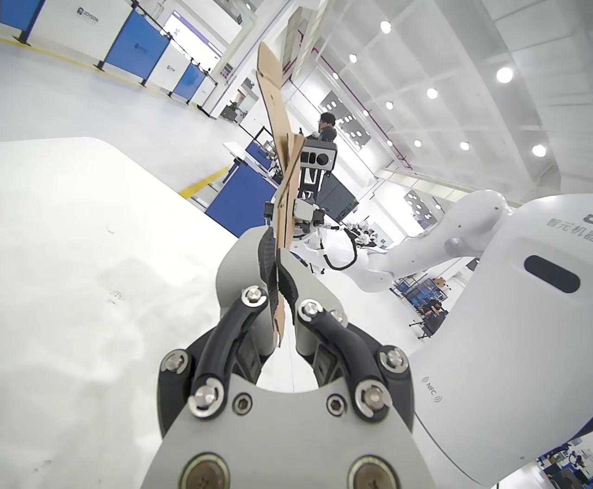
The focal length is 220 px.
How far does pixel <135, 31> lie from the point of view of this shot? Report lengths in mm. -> 3020 millimeters
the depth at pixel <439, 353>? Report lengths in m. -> 0.338 meters
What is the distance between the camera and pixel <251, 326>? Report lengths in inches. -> 3.4 inches
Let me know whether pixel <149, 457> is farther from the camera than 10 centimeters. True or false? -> true
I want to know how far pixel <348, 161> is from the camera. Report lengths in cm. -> 664.5 centimeters
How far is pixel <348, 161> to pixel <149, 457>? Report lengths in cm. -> 732.3 centimeters
